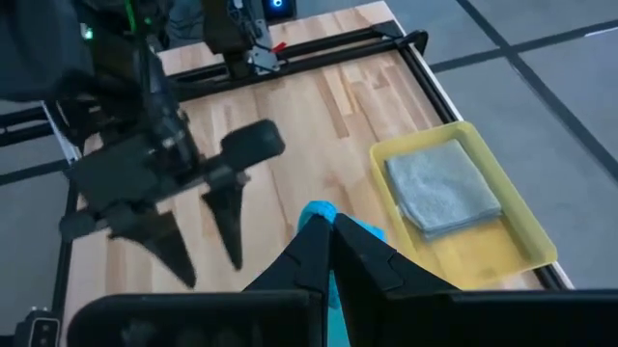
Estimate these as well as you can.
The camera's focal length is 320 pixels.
How distant is the teal microfiber towel at pixel (x=323, y=208) from the grey towel at pixel (x=447, y=201), in inches?

18.5 inches

I'd like to know the width of the grey towel at pixel (x=447, y=201). Measure in inches.

5.9 inches

Farther one, the grey towel at pixel (x=447, y=201) or the teal microfiber towel at pixel (x=323, y=208)?

the grey towel

